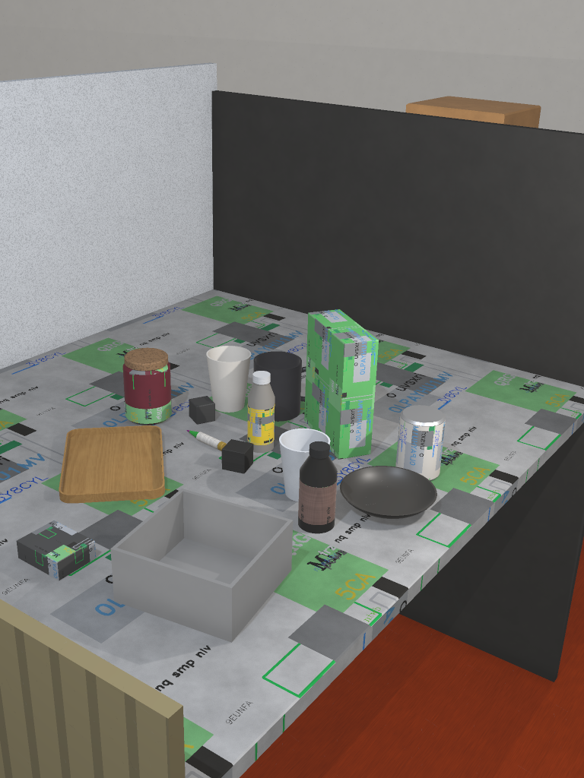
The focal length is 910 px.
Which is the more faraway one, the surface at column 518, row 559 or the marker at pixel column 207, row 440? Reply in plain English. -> The surface at column 518, row 559 is further away.
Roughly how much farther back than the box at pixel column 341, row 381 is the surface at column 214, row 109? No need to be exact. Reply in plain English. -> Something like 2 feet.
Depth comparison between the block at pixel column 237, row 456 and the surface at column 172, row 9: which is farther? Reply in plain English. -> It would be the surface at column 172, row 9.
